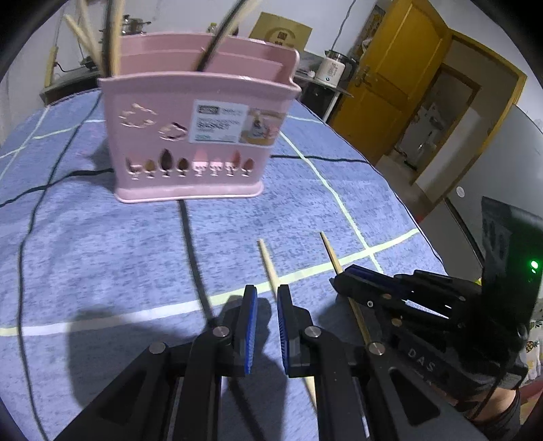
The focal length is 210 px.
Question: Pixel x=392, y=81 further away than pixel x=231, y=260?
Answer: yes

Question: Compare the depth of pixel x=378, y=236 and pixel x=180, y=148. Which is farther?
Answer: Checking pixel x=378, y=236 against pixel x=180, y=148, the farther from the camera turns out to be pixel x=378, y=236.

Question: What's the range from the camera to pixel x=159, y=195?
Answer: Pixel x=159, y=195 lies at roughly 160 millimeters from the camera.

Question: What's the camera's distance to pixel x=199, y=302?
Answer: The distance from the camera to pixel x=199, y=302 is 126 millimeters.

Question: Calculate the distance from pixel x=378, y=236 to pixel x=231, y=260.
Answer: The distance separating pixel x=378, y=236 and pixel x=231, y=260 is roughly 175 millimeters.

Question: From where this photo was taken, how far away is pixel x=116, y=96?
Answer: The distance from the camera to pixel x=116, y=96 is 82 millimeters.

